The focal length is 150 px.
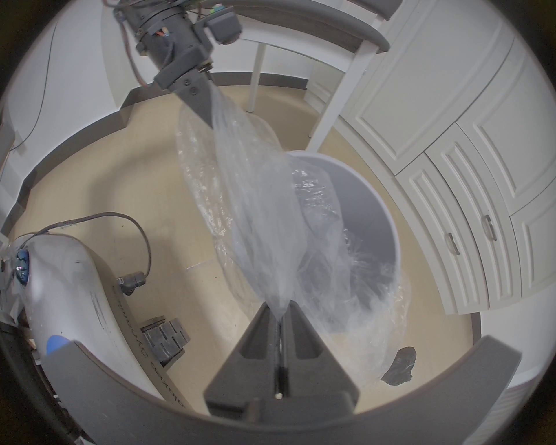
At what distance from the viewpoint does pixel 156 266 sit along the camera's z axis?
0.285 meters

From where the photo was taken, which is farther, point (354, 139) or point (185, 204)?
point (354, 139)

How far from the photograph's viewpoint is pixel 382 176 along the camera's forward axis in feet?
2.090

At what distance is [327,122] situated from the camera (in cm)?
25.3

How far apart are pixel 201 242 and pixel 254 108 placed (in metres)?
0.706

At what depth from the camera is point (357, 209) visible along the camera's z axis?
21.3 centimetres

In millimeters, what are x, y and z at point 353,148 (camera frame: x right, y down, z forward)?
(412, -408, 719)

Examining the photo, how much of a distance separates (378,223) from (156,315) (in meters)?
0.465

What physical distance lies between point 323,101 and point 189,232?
0.985 metres

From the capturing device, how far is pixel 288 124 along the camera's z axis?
655 millimetres

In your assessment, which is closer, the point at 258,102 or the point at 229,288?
the point at 229,288

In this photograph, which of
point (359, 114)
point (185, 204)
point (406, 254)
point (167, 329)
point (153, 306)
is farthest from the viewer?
point (359, 114)

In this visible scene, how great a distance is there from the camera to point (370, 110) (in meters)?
0.537

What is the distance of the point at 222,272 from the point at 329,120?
397mm

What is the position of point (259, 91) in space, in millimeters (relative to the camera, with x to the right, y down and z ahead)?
(-121, -845, 768)

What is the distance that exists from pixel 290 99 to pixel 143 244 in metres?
1.080

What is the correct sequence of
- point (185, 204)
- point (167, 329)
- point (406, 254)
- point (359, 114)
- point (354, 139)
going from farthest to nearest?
point (354, 139), point (359, 114), point (406, 254), point (185, 204), point (167, 329)

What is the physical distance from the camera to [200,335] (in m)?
0.256

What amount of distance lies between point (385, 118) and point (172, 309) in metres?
1.000

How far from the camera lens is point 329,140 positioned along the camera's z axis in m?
0.685

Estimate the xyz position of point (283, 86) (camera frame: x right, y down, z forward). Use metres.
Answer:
(0.039, -1.024, 0.887)

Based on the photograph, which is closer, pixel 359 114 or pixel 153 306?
pixel 153 306

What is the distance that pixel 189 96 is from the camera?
88 mm
